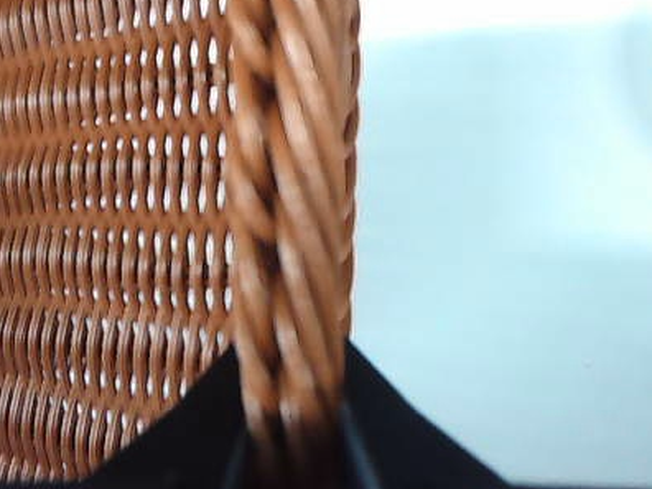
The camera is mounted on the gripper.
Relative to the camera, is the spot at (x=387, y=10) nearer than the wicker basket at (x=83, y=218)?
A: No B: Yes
A: No
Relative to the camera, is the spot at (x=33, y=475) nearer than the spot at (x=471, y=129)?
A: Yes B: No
A: Yes
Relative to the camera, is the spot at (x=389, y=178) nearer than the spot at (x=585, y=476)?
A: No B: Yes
A: No
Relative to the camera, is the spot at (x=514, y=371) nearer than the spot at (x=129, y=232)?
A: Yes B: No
B: No
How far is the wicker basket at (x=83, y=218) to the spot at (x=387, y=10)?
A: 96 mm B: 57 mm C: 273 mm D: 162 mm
C: 273 mm
